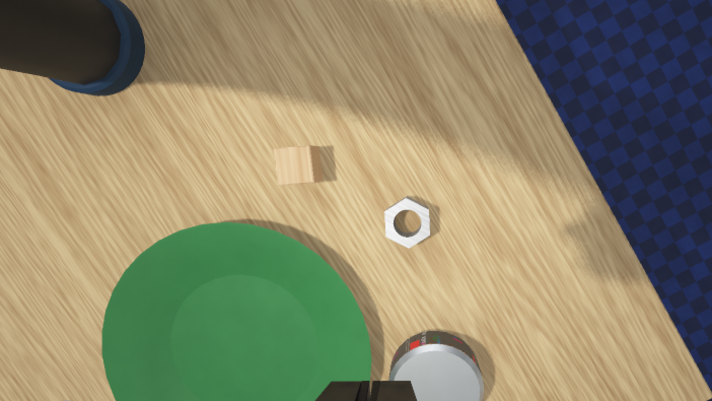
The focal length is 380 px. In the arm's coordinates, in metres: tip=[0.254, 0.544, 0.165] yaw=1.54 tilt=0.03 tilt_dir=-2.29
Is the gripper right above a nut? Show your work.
Nut: at (401, 235)
Spot straight below the gripper: (407, 219)
Gap right in the picture ≈ -0.005 m
Gap up in the picture ≈ -0.011 m
Picture right, in the arm's axes = (cos(yaw), sin(yaw)) = (cos(1.54), sin(1.54)) = (0.031, 1.000)
Picture up, in the arm's axes = (-sin(yaw), cos(yaw)) = (-1.000, 0.031)
Move = gap right × picture right + gap up × picture up = -0.005 × (0.031, 1.000) + (-0.011) × (-1.000, 0.031) = (0.011, -0.005) m
New position = tip + move = (0.254, 0.544) + (0.011, -0.005) = (0.265, 0.539) m
Distance to move = √(0.011² + (-0.005)²) = 0.012 m
Lined up (within 0.02 m)? 0.012 < 0.02, so yes
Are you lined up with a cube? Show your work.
Cube: at (298, 164)
Spot straight below the gripper: (407, 219)
Gap right in the picture ≈ -0.089 m
Gap up in the picture ≈ 0.051 m
Picture right, in the arm's axes = (cos(yaw), sin(yaw)) = (cos(1.54), sin(1.54)) = (0.031, 1.000)
Picture up, in the arm's axes = (-sin(yaw), cos(yaw)) = (-1.000, 0.031)
Move = gap right × picture right + gap up × picture up = -0.089 × (0.031, 1.000) + 0.051 × (-1.000, 0.031) = (-0.054, -0.087) m
New position = tip + move = (0.254, 0.544) + (-0.054, -0.087) = (0.200, 0.457) m
Distance to move = √((-0.054)² + (-0.087)²) = 0.102 m
Lined up (within 0.02 m)? 0.102 ≥ 0.02, so no
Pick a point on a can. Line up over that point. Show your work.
Can: at (440, 379)
Spot straight below the gripper: (407, 219)
Gap right in the picture ≈ 0.029 m
Gap up in the picture ≈ -0.135 m
Picture right, in the arm's axes = (cos(yaw), sin(yaw)) = (cos(1.54), sin(1.54)) = (0.031, 1.000)
Picture up, in the arm's axes = (-sin(yaw), cos(yaw)) = (-1.000, 0.031)
Move = gap right × picture right + gap up × picture up = 0.029 × (0.031, 1.000) + (-0.135) × (-1.000, 0.031) = (0.136, 0.025) m
New position = tip + move = (0.254, 0.544) + (0.136, 0.025) = (0.390, 0.569) m
Distance to move = √(0.136² + 0.025²) = 0.138 m
Lined up to begin with (within 0.02 m)? 0.138 ≥ 0.02, so no
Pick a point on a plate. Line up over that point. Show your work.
Plate: at (228, 337)
Spot straight below the gripper: (407, 219)
Gap right in the picture ≈ -0.174 m
Gap up in the picture ≈ -0.113 m
Picture right, in the arm's axes = (cos(yaw), sin(yaw)) = (cos(1.54), sin(1.54)) = (0.031, 1.000)
Picture up, in the arm's axes = (-sin(yaw), cos(yaw)) = (-1.000, 0.031)
Move = gap right × picture right + gap up × picture up = -0.174 × (0.031, 1.000) + (-0.113) × (-1.000, 0.031) = (0.108, -0.178) m
New position = tip + move = (0.254, 0.544) + (0.108, -0.178) = (0.362, 0.366) m
Distance to move = √(0.108² + (-0.178)²) = 0.208 m
Lined up to begin with (within 0.02 m)? 0.208 ≥ 0.02, so no
